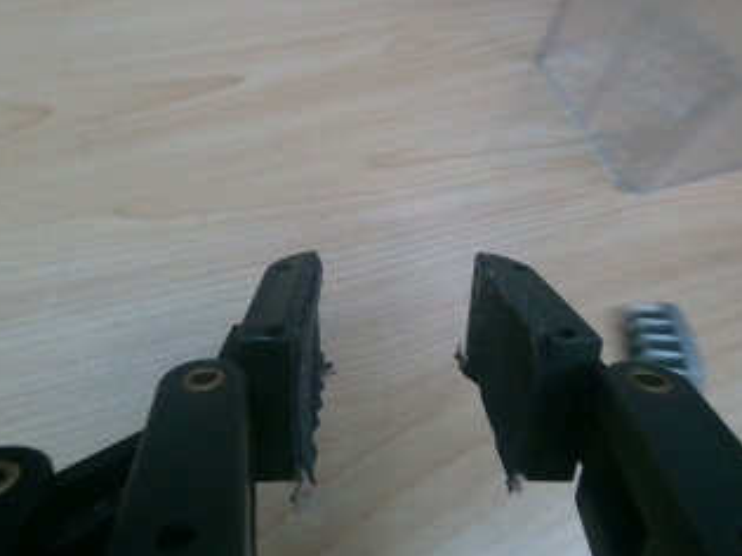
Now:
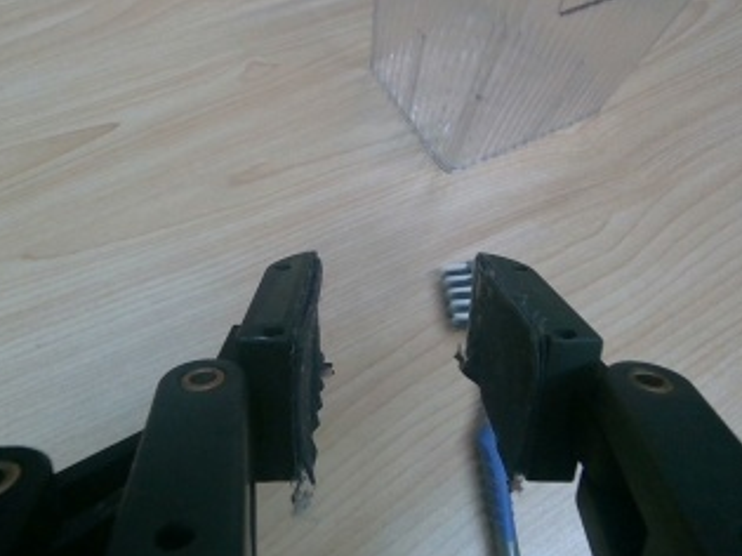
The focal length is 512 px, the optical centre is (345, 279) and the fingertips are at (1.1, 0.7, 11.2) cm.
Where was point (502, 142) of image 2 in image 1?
[695, 169]
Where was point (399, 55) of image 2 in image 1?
[578, 55]
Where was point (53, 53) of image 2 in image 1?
out of view
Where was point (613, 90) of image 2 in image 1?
out of view
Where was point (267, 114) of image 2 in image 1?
[416, 94]
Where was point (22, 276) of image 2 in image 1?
[110, 235]
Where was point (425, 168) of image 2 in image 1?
[600, 184]
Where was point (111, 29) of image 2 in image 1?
out of view
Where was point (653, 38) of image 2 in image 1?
out of view
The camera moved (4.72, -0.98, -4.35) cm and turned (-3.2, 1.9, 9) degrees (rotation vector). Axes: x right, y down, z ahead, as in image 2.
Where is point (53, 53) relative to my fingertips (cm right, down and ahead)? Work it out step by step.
Same point in image 1: out of view, so can't triangulate
Depth by eye ~ 25.3 cm
Right of the camera ~ -14.7 cm
Down from the camera ~ -11.3 cm
From the fingertips = (right, down, depth) - fingertips = (-14.7, -11.3, 25.3) - (1.1, 0.7, 11.2) = (-15.8, -12.0, 14.1) cm
Between the fingers? no
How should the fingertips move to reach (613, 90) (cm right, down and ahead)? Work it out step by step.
Same point in image 1: out of view, so can't triangulate
Depth by eye ~ 24.7 cm
Right of the camera = (x - centre x) * depth / focal length = (613 - 345) * 24.7 / 512 = 12.9 cm
Down from the camera = (y - centre y) * depth / focal length = (90 - 279) * 24.7 / 512 = -9.1 cm
From the fingertips = (right, down, depth) - fingertips = (12.9, -9.1, 24.7) - (1.1, 0.7, 11.2) = (11.8, -9.8, 13.5) cm
Between the fingers? no
